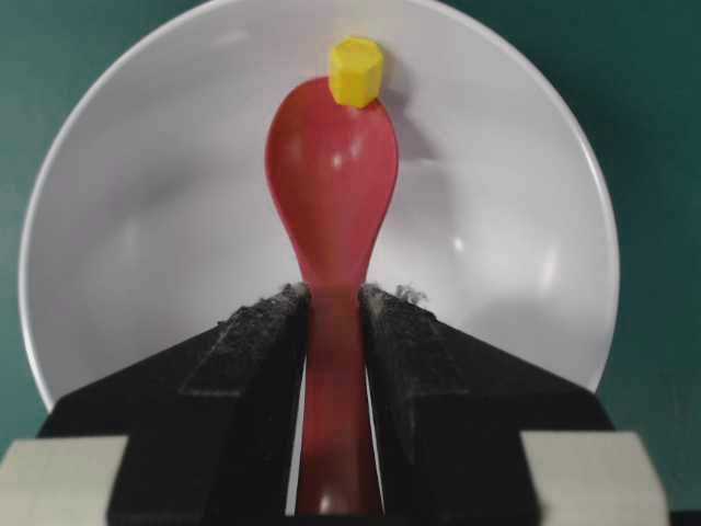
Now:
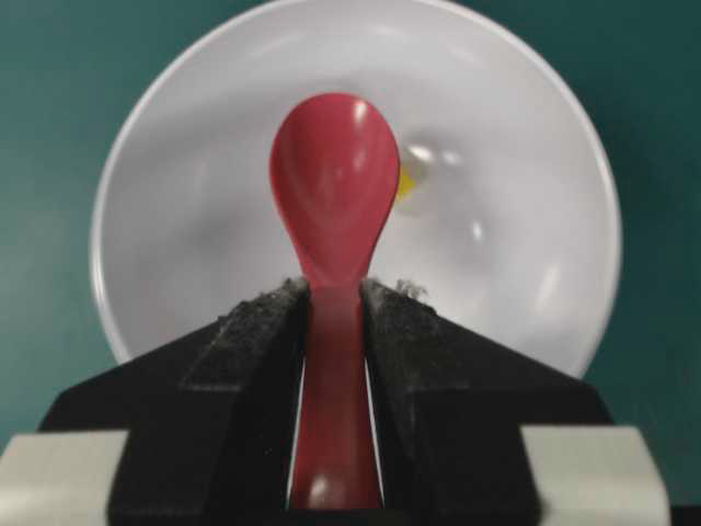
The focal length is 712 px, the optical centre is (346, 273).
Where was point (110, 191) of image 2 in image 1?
[36, 252]
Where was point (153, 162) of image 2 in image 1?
[85, 209]
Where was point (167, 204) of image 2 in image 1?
[105, 249]
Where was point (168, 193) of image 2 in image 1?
[105, 237]
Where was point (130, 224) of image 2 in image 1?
[65, 280]
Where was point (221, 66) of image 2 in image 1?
[154, 95]
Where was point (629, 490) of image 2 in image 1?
on the gripper
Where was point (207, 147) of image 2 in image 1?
[146, 180]
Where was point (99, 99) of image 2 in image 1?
[25, 100]
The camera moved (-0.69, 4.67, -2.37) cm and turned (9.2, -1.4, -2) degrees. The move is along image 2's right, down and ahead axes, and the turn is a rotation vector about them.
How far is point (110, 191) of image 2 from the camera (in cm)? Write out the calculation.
In image 1: (36, 252)
Lens distortion: small
Corrected for the turn = (36, 252) rotated by (-9.2, 1.4, 2) degrees = (53, 356)
Disparity in y = 356 - 191 = 165 px
Pixels from centre = 356 - 273 = 83 px
Depth = (focal length · move down - pixels from centre · move ahead) / disparity = (712 · 4.67 - 83 · (-2.37)) / 165 = (3325.04 - (-196.71)) / 165 = 3521.75 / 165 = 21.3 cm
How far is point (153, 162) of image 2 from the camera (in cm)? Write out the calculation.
In image 1: (85, 209)
Lens distortion: small
Corrected for the turn = (85, 209) rotated by (-9.2, 1.4, 2) degrees = (106, 315)
Disparity in y = 315 - 162 = 153 px
Pixels from centre = 315 - 273 = 42 px
Depth = (focal length · move down - pixels from centre · move ahead) / disparity = (712 · 4.67 - 42 · (-2.37)) / 153 = (3325.04 - (-99.54)) / 153 = 3424.58 / 153 = 22.4 cm
